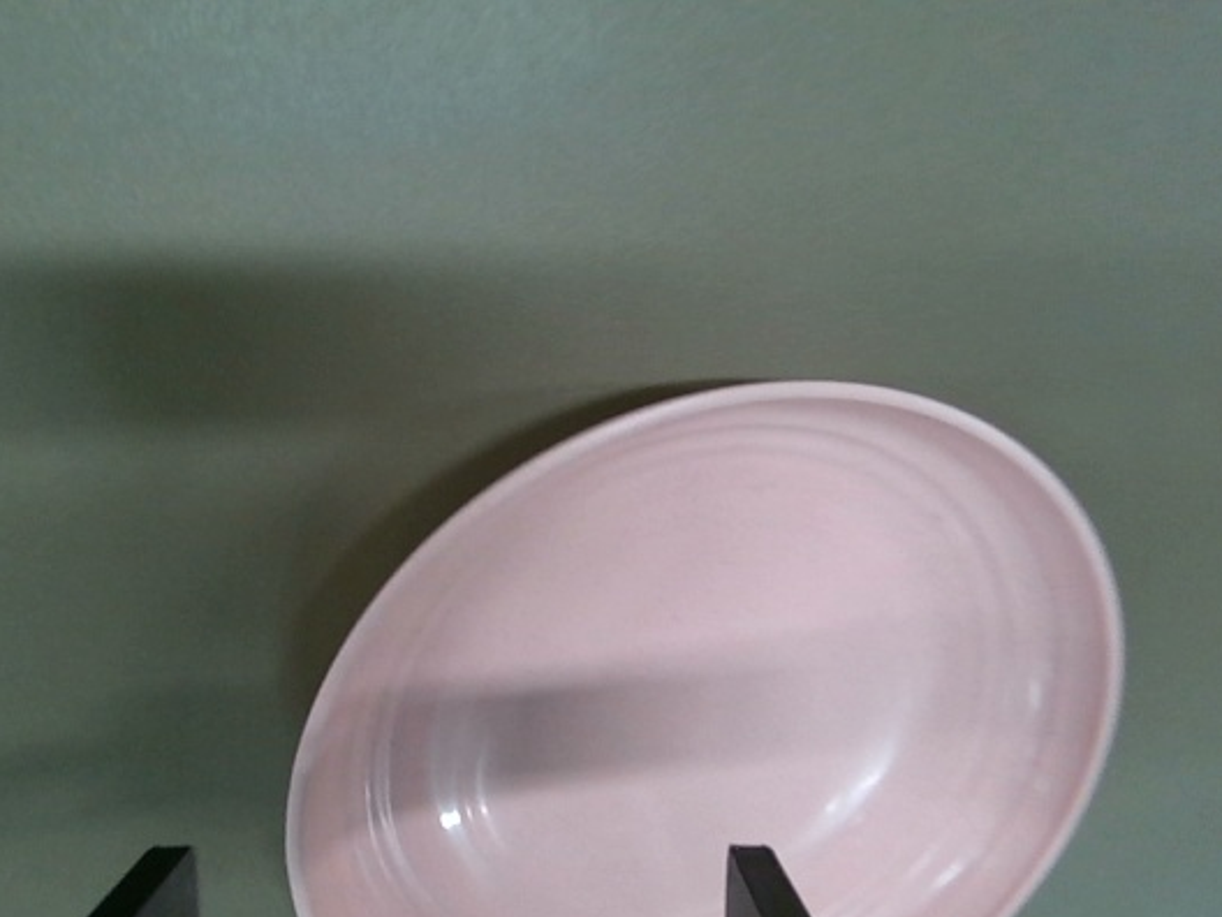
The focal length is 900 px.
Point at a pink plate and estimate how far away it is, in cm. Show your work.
Position in the image: (720, 723)
Edges: (292, 884), (1111, 576)
Size in the image = √((1111 − 292)² + (884 − 576)²) = 875 px
Physical size ≈ 19.1 cm
Depth = focal length × physical size ÷ size in the image = 900 × 19.1 ÷ 875 = 19.6 cm
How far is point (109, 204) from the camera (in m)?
0.151
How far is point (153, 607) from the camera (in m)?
0.181
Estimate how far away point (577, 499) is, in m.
0.184
